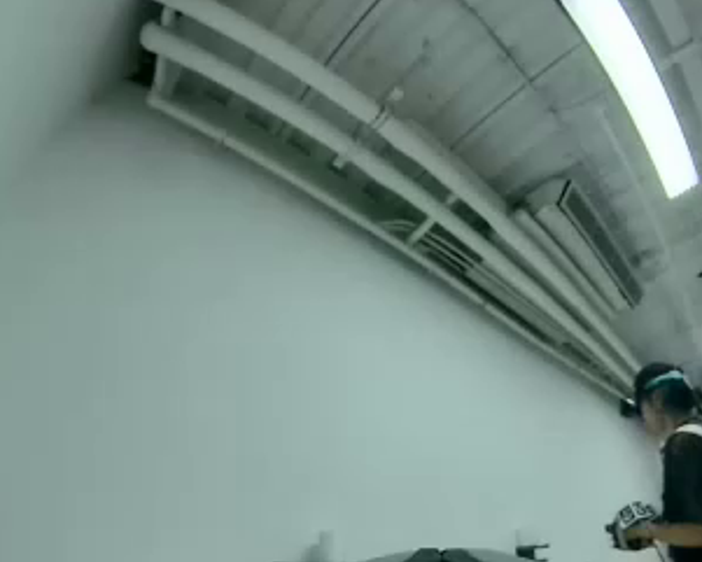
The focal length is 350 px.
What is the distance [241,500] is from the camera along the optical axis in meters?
0.773

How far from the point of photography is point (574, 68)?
49.59 inches

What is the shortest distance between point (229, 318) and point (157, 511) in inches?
21.98

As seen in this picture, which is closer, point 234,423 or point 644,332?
point 234,423

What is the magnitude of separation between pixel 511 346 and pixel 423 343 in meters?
0.819

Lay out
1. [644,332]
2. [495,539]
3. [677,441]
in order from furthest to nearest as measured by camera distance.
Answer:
[644,332], [495,539], [677,441]

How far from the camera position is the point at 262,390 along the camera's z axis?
979mm

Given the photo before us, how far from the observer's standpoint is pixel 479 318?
1885 mm

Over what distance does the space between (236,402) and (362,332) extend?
55.5 cm

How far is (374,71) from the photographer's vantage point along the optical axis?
1.440 metres

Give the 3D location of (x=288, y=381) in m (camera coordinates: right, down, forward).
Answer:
(-0.196, 0.294, 1.044)

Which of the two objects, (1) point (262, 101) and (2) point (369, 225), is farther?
(2) point (369, 225)

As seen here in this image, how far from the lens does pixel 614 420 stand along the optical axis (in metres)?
2.583

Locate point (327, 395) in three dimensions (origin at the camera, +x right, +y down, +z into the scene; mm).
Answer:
(-82, 359, 1092)

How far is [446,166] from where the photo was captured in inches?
53.64

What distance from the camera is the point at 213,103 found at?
60.11 inches

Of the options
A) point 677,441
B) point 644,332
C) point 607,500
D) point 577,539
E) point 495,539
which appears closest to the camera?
point 677,441

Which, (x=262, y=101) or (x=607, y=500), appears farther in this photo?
(x=607, y=500)

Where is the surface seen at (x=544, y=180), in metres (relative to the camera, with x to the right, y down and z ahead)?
(0.951, -0.558, 1.665)

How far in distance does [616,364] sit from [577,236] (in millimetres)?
1526

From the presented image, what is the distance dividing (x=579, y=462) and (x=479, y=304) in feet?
4.353

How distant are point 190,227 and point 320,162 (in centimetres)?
79.4

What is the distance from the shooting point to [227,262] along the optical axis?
45.37 inches
